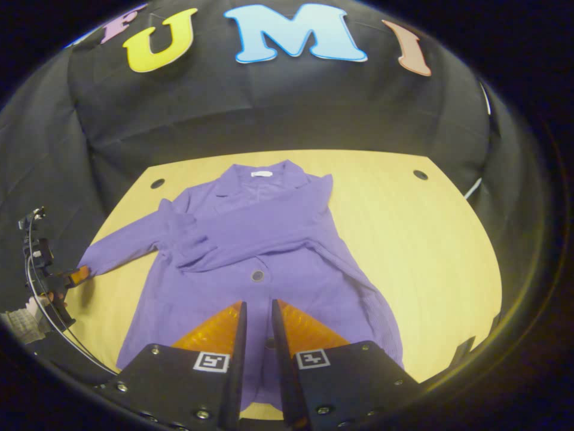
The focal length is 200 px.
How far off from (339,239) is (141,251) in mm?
387

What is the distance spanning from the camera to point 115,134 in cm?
44.8

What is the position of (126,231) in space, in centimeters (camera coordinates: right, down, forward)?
(-38.4, 4.2, 33.9)

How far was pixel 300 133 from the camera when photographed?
551 mm

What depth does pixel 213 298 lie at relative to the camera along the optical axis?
24.5cm

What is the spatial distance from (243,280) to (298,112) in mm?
522

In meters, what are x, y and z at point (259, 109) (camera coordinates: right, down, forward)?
(-0.068, -0.356, 0.483)

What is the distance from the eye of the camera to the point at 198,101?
1.449 ft

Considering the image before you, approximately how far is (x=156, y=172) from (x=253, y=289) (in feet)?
1.997

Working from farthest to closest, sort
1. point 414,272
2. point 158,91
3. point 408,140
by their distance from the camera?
point 408,140 → point 158,91 → point 414,272

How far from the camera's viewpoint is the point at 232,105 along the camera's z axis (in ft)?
1.526

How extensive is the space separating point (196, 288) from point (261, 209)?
8.33 inches

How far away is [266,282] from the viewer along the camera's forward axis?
0.868 ft

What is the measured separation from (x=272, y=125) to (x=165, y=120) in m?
0.363

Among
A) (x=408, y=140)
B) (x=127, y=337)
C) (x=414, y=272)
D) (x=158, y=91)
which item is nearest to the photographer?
(x=127, y=337)

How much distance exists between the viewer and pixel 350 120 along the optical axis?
508 mm

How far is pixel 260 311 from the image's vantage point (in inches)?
9.16

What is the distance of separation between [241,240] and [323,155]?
429mm

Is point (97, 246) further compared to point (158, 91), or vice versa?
point (158, 91)

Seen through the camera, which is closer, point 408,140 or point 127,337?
point 127,337

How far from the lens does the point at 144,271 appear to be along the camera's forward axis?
28.2 cm

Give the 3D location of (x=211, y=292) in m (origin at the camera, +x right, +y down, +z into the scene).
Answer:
(-0.111, 0.133, 0.252)
